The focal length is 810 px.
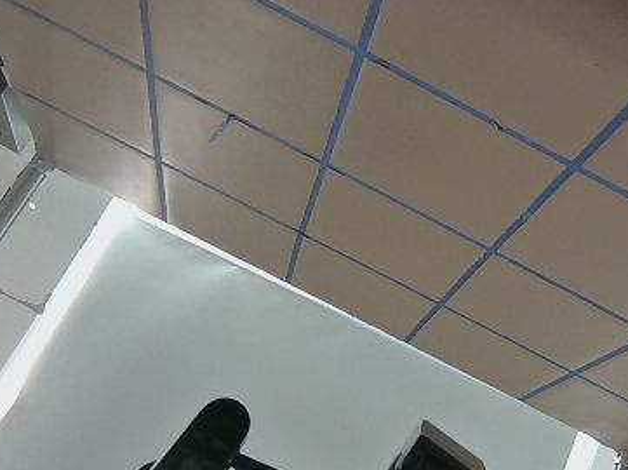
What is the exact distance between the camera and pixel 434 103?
82.1cm

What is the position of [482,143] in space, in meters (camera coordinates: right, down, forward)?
(0.175, -0.095, 0.839)

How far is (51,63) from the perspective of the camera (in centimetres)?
115.1

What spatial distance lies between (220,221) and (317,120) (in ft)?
1.500

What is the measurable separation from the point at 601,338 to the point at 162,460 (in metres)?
0.887

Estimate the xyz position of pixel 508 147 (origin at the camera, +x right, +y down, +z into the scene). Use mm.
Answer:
(199, -90, 823)

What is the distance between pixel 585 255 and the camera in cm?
92.8

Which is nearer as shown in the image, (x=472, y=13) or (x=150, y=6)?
(x=472, y=13)

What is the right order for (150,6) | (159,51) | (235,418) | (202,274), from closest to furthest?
(235,418) < (150,6) < (159,51) < (202,274)

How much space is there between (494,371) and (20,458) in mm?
1542

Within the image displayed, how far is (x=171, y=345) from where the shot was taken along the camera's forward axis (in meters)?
2.453

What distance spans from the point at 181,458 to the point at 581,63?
50.4 cm

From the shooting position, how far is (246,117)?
102.8 centimetres

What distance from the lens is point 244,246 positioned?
1.415 m

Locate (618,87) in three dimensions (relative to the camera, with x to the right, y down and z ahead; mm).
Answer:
(259, -126, 680)

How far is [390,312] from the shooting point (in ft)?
4.485

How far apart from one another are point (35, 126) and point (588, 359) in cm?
95.4

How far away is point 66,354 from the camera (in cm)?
244.3

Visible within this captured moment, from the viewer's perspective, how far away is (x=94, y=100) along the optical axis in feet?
3.904

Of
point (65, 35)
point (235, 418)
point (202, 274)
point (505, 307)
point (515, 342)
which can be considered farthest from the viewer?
point (202, 274)

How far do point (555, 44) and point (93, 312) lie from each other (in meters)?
2.044

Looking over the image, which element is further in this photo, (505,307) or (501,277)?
(505,307)

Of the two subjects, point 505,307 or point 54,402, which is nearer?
point 505,307
